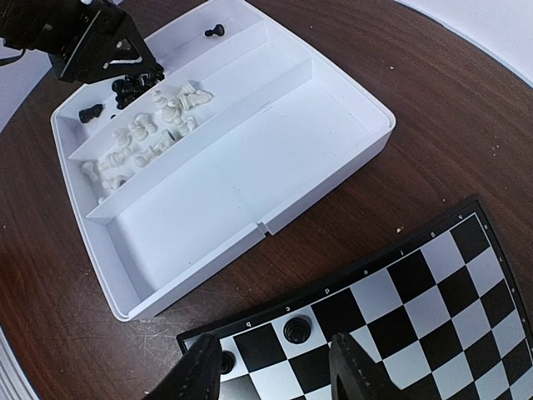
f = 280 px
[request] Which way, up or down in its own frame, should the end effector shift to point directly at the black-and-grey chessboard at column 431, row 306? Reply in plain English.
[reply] In the gripper's own frame, pointing straight at the black-and-grey chessboard at column 431, row 306 requires the gripper to move down.
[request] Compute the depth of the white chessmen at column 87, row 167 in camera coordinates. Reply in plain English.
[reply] Close to 26.0 cm.
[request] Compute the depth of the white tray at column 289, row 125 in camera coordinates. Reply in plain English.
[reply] Close to 25.8 cm.
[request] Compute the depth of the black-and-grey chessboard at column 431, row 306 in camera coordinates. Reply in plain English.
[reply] Close to 18.1 cm.
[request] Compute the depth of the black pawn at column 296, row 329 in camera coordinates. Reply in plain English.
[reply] Close to 18.8 cm.
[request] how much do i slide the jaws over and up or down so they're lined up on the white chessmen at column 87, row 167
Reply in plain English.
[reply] Roughly 20.0 cm to the left and 1.3 cm up.
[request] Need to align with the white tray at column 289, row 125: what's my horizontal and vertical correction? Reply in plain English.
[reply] 1.5 cm to the right and 4.5 cm up.
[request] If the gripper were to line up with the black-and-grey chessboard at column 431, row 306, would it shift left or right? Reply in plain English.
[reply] Right, no doubt.
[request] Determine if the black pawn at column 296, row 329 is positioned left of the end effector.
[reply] No
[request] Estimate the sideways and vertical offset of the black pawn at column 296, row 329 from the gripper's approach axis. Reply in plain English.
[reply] To center the black pawn at column 296, row 329 on the tool axis, the gripper moves 1.7 cm to the right and 7.5 cm down.
